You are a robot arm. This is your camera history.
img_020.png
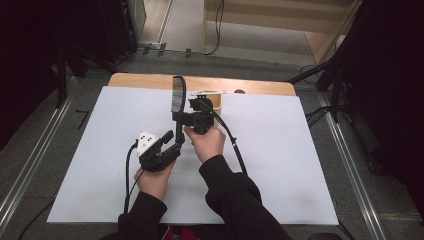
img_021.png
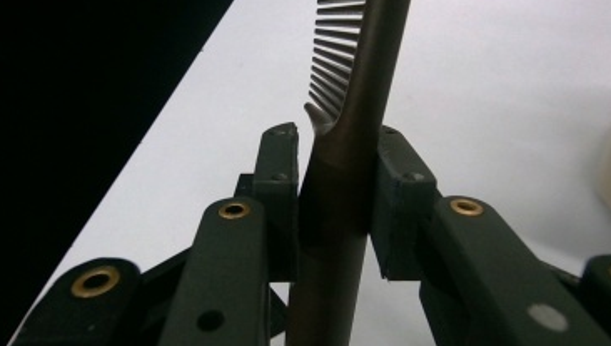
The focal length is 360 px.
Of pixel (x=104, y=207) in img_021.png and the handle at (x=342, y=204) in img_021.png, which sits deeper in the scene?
pixel (x=104, y=207) in img_021.png

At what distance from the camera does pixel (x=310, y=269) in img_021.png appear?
~10.1 cm

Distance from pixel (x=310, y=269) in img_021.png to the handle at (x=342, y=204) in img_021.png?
~2.2 cm

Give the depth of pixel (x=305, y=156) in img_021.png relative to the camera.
~27.7 cm

